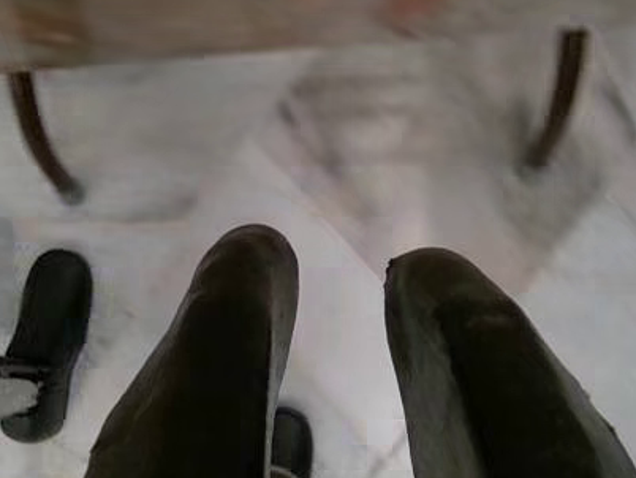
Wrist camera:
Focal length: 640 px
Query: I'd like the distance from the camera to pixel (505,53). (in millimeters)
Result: 658
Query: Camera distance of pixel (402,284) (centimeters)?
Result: 9.2
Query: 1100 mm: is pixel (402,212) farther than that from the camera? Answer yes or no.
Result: No
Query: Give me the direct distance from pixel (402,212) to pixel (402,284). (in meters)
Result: 0.562
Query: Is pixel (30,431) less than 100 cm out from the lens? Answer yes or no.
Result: Yes
